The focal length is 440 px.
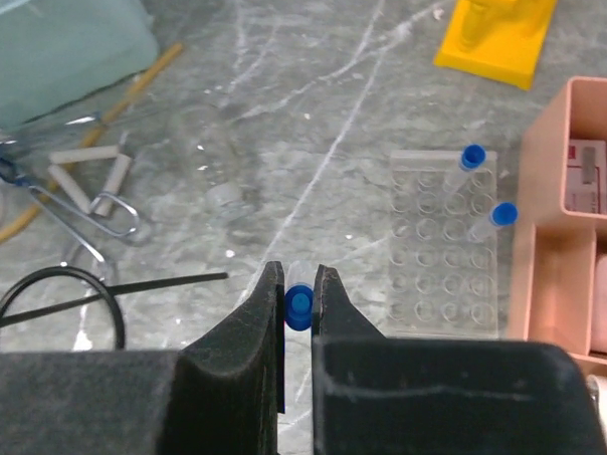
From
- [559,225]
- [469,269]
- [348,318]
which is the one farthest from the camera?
[469,269]

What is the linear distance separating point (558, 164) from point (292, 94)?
0.706 ft

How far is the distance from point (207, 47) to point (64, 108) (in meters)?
0.14

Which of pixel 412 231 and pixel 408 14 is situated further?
pixel 408 14

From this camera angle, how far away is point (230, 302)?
13.92 inches

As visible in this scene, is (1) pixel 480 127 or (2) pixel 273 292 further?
(1) pixel 480 127

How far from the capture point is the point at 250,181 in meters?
0.37

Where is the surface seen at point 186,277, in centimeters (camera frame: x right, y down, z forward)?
(-9.5, 4.1, 36.3)

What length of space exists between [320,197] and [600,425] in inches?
12.85

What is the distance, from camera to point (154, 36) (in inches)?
15.00

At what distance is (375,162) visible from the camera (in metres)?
0.35

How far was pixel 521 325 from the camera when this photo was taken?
0.929ft

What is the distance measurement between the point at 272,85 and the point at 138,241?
17.6 cm

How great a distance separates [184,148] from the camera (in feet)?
1.22

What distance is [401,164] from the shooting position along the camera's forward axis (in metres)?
0.35

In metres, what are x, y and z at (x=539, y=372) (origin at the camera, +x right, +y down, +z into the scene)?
(0.018, 0.011, 0.032)

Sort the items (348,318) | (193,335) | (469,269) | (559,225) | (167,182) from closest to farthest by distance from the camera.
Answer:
1. (348,318)
2. (559,225)
3. (469,269)
4. (193,335)
5. (167,182)

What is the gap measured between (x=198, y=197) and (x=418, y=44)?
8.89 inches

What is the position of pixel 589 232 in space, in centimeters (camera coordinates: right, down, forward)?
(17.6, 0.3, 25.8)

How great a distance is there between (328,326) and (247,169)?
29.1 cm

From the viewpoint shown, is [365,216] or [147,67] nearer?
[365,216]

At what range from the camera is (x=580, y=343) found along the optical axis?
0.26m

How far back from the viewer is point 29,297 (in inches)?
15.17
